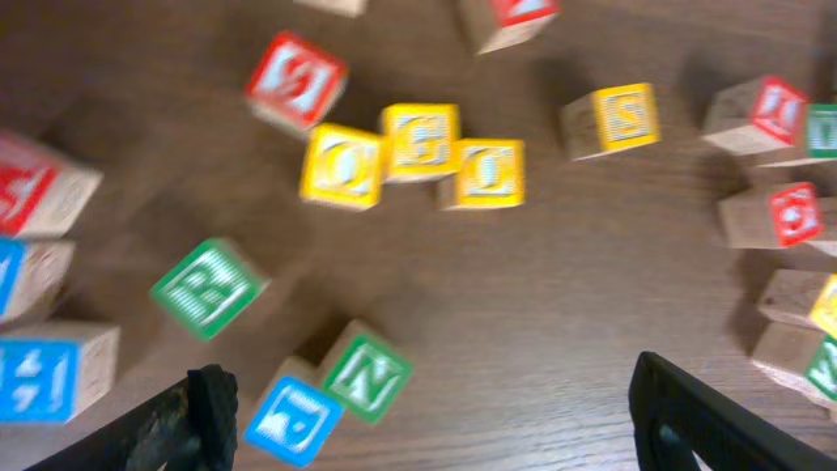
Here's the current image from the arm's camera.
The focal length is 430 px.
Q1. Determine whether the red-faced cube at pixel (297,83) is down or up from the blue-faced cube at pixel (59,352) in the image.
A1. up

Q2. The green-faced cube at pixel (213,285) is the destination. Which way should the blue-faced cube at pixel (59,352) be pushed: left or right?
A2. right

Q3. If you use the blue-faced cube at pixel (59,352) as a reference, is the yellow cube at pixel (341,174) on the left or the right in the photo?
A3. right

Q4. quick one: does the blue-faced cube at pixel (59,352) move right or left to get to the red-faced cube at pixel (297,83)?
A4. right

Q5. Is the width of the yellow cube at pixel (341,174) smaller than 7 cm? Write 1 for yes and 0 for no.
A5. 1

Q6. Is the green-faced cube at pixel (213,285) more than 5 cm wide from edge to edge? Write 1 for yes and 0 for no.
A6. 0

